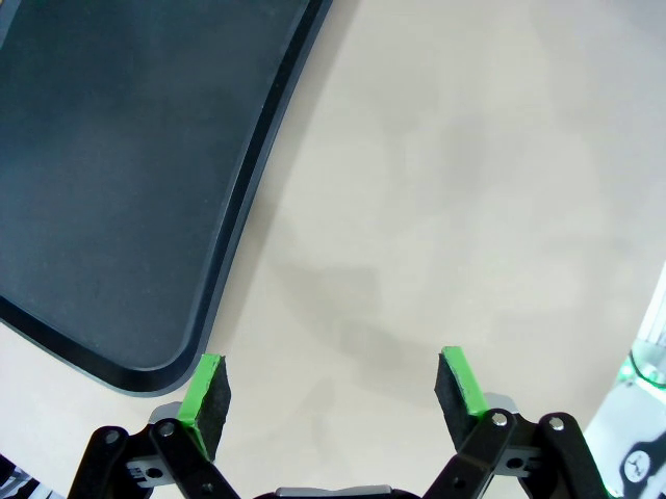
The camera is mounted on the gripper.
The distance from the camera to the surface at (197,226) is 8.1 inches.
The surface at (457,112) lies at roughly 7.7 inches from the camera.
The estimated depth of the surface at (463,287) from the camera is 8.5 inches.
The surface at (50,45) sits 7.1 inches from the camera.
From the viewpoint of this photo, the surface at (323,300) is 8.5 inches away.
